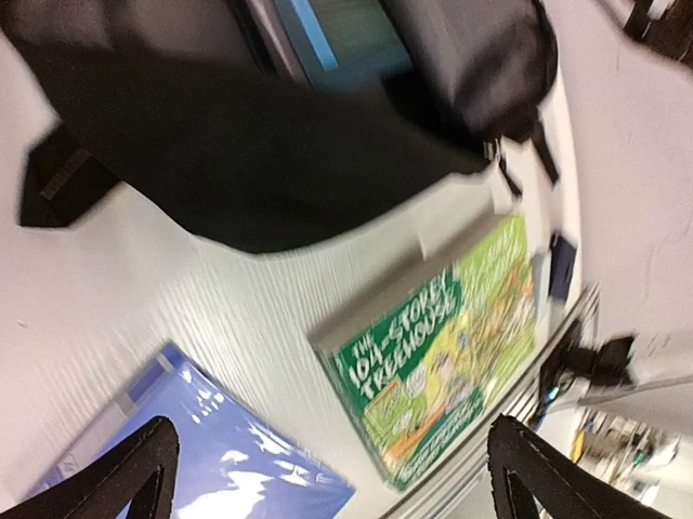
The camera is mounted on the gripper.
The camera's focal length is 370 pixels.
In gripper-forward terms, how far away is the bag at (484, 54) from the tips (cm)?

19.3

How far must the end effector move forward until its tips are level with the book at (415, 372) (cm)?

15.6

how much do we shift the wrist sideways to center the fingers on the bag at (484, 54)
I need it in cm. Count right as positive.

10.1

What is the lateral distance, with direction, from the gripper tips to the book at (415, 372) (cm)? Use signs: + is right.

6.3

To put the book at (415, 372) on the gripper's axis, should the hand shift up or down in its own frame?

down

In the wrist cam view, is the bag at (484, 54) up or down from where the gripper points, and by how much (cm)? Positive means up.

11.8

